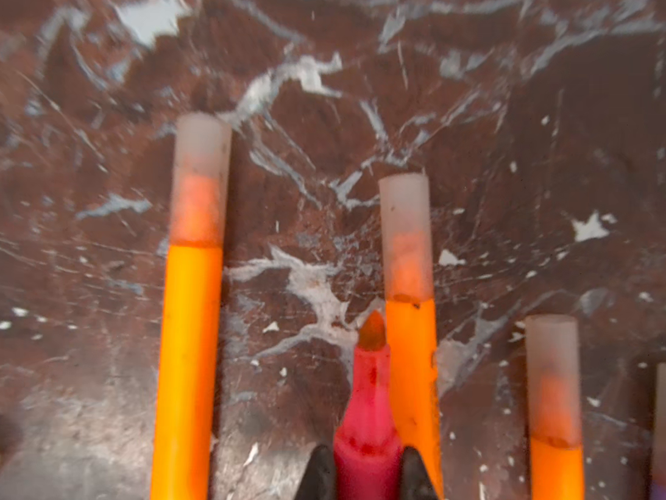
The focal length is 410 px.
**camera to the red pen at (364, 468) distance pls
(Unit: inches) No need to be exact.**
Depth: 3 in.

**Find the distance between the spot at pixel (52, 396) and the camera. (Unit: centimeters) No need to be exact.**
Around 13 cm.

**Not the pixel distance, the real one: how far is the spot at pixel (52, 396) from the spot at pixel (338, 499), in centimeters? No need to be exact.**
Approximately 10 cm.

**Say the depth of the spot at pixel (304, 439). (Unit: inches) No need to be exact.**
About 5 in from the camera.

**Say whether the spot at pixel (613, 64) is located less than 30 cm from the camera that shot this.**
yes

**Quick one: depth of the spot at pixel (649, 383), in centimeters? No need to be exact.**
Approximately 14 cm.

